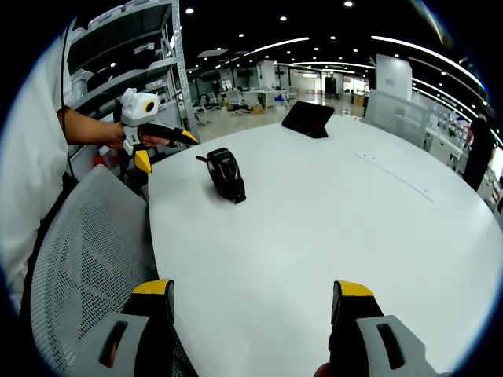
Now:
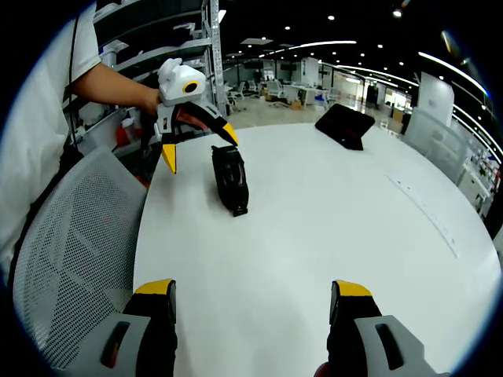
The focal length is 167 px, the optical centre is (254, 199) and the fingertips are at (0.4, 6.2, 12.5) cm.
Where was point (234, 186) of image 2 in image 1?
[232, 179]
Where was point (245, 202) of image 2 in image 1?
[242, 191]
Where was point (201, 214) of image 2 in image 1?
[206, 208]
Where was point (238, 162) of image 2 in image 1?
[232, 158]
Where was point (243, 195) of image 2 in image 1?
[240, 186]
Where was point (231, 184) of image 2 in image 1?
[229, 178]
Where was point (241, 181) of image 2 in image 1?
[237, 174]
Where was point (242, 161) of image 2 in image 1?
[234, 158]
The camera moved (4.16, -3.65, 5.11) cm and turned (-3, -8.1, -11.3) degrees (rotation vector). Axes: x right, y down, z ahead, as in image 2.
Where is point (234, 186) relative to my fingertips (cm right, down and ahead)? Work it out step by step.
In image 1: (232, 179)
Lens distortion: small
Corrected for the turn = (232, 179) rotated by (3, 8.1, 11.3) degrees = (261, 169)
Parallax in x = 261 - 234 = 27 px
Pixels from centre = 261 - 254 = 7 px
Depth = (focal length · move right - pixels from centre · move ahead) / parallax = (167 · 4.16 - 7 · 5.11) / 27 = (694.72 - 35.77) / 27 = 658.95 / 27 = 24.4 cm
Right of the camera = (x - centre x) · depth / focal length = (234 - 254) · 24.4 / 167 = -2.9 cm
Down from the camera = (y - centre y) · depth / focal length = (186 - 199) · 24.4 / 167 = -1.9 cm
From the fingertips = (right, down, depth) - fingertips = (-2.9, -1.9, 24.4) - (0.4, 6.2, 12.5) = (-3.3, -8.1, 11.9) cm
Is that point where the fingertips would close? no
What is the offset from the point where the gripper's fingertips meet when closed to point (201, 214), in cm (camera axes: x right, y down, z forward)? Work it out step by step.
In image 1: (206, 208)
Lens distortion: small
Corrected for the turn = (206, 208) rotated by (3, 8.1, 11.3) degrees = (231, 192)
Parallax in x = 231 - 201 = 30 px
Pixels from centre = 231 - 254 = -23 px
Depth = (focal length · move right - pixels from centre · move ahead) / parallax = (167 · 4.16 - (-23) · 5.11) / 30 = (694.72 - (-117.53)) / 30 = 812.25 / 30 = 27.1 cm
Right of the camera ≈ -8.9 cm
Down from the camera ≈ 2.5 cm
From the fingertips = (right, down, depth) - fingertips = (-8.9, 2.5, 27.1) - (0.4, 6.2, 12.5) = (-9.3, -3.7, 14.6) cm
Is that point where the fingertips would close? no
